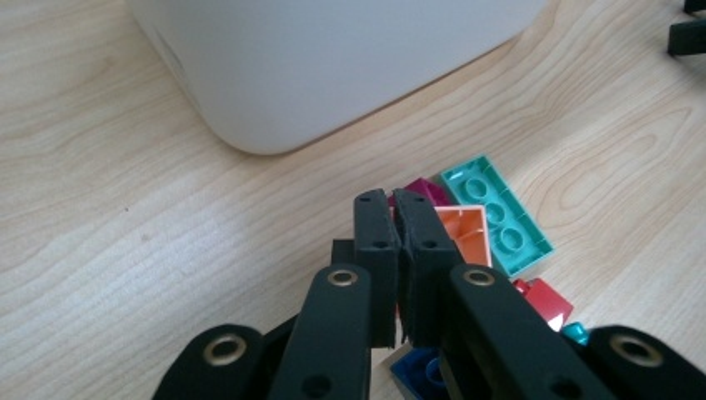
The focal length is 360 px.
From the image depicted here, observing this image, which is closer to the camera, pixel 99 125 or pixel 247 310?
pixel 247 310

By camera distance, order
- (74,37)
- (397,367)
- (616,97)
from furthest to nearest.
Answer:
(616,97) → (74,37) → (397,367)

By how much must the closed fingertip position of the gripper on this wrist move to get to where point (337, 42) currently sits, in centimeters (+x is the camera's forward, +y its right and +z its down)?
(2.7, -1.6, -6.9)

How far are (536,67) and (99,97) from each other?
285 millimetres

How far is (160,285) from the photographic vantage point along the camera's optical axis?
0.538ft

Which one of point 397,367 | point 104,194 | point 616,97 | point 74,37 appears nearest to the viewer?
point 397,367

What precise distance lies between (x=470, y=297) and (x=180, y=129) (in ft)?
0.61

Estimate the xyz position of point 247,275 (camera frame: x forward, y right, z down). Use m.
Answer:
(0.171, -0.050, 0.036)

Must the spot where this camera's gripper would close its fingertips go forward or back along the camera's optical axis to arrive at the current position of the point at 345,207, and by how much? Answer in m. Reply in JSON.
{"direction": "forward", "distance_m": 0.080}

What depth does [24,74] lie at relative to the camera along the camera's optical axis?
20.0cm

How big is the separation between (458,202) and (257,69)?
0.384ft

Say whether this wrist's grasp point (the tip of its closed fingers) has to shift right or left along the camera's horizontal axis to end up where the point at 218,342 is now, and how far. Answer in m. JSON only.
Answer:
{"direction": "left", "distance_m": 0.032}

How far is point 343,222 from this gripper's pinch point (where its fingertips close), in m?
0.08

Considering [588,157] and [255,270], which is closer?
[255,270]

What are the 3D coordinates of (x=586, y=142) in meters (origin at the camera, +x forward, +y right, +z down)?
(0.237, 0.154, -0.038)

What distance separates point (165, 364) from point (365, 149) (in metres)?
0.14

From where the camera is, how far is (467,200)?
0.642ft

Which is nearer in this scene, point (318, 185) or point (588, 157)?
point (318, 185)

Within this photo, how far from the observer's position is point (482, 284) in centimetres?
7.1

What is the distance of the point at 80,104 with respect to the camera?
0.646 ft

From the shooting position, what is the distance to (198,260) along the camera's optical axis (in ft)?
0.56

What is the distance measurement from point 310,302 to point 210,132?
0.535 feet

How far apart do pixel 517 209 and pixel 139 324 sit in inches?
7.56

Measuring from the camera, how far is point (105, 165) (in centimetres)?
18.4

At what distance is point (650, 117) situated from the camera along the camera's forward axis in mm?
256

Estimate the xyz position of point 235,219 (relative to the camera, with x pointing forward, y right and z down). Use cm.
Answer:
(18.2, -5.9, 0.9)

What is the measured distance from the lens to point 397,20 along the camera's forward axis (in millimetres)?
151
